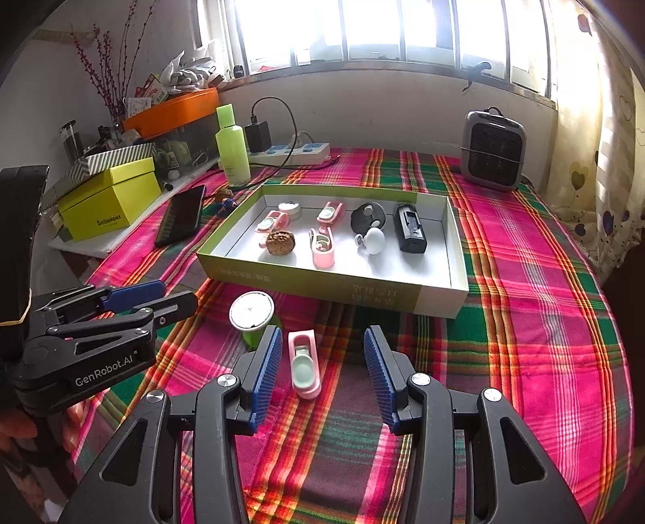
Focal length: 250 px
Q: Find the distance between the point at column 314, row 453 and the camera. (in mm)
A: 122 millimetres.
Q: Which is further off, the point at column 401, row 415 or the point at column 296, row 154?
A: The point at column 296, row 154.
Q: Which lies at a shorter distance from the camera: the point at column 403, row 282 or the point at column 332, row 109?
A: The point at column 403, row 282.
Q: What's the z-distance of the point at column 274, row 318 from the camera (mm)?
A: 195 millimetres.
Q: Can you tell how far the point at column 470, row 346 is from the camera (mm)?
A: 160 millimetres.
